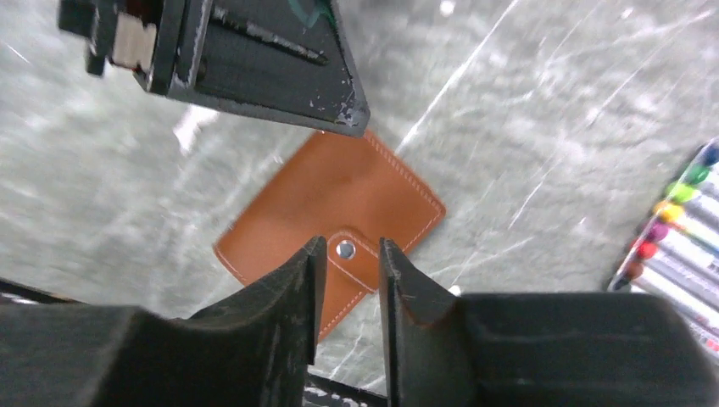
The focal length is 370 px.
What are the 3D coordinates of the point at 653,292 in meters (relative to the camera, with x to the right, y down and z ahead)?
(0.158, 0.050, 0.200)

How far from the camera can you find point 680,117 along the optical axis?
0.668ft

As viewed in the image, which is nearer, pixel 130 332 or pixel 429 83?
pixel 130 332

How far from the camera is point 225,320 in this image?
0.228 feet

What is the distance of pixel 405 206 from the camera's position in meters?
0.194

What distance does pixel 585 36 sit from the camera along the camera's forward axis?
200 mm

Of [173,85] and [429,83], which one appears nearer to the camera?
[173,85]

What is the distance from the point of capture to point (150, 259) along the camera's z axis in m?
0.213

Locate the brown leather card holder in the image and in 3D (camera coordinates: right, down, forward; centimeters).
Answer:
(335, 203), at (-1.6, 0.1, 19.4)

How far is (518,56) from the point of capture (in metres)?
0.201

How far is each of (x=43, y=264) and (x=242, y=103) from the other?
7.70 inches

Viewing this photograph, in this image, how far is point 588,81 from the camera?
202mm

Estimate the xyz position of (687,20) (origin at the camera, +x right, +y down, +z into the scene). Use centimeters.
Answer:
(17.5, -9.9, 19.9)

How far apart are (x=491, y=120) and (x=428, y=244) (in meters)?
0.078

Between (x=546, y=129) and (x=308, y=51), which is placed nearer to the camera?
(x=308, y=51)

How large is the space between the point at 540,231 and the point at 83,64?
27.5 cm

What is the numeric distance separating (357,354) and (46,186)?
0.673ft

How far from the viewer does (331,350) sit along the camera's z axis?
0.218 m
